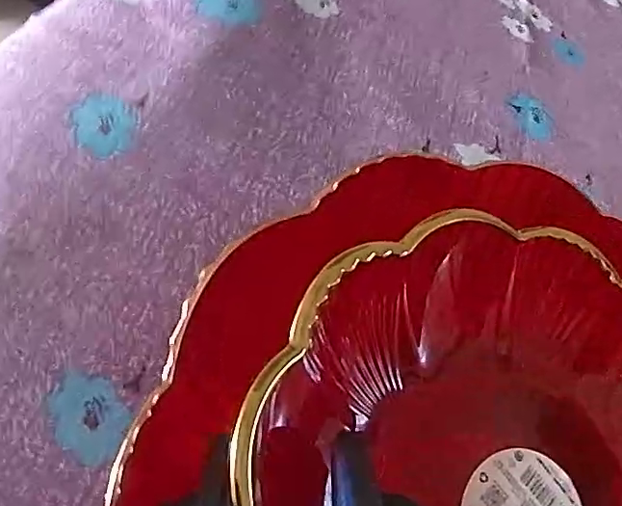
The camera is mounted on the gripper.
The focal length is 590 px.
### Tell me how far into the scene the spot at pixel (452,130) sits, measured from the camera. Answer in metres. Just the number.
0.231

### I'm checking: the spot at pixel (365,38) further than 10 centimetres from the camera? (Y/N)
Y

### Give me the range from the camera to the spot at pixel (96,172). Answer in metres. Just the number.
0.163

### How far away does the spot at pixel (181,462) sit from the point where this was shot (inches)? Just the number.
3.9

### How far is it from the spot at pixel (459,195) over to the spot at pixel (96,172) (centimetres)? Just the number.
10.2

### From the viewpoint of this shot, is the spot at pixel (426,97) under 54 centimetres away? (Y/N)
Y

